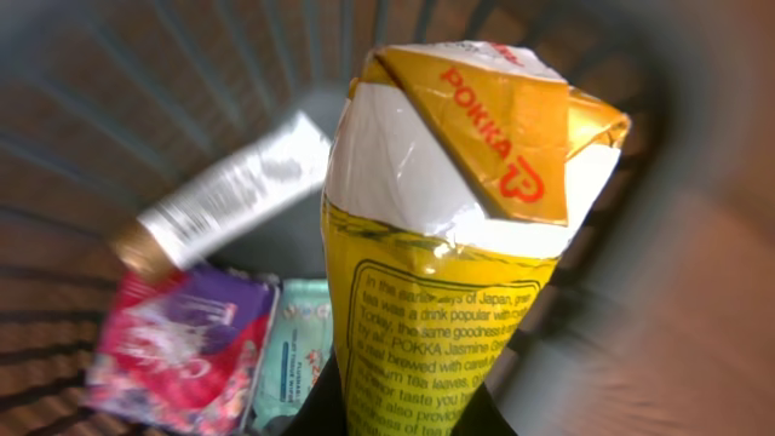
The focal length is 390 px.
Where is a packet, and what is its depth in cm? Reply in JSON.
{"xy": [475, 158], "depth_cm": 5.4}
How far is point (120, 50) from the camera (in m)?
0.218
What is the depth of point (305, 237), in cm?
39.9
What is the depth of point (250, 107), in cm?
34.7
